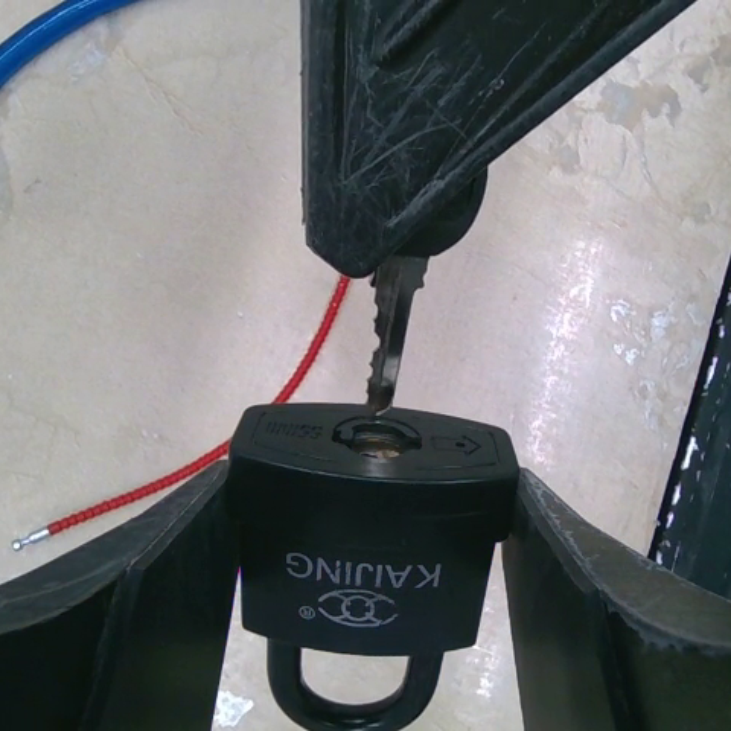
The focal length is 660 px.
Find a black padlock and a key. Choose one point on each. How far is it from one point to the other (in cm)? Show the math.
Black padlock: at (369, 495), depth ≈ 12.0 cm
Key: at (401, 274), depth ≈ 12.1 cm
Gap in the image plane ≈ 4.1 cm
Depth gap = 12.1 - 12.0 = 0.1 cm
Straight-line distance = √(gap in the image plane² + depth gap²) = √(4.1² + 0.1²) = 4.1 cm
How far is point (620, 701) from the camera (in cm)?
6.3
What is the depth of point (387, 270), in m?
0.123
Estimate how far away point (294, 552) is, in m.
0.127
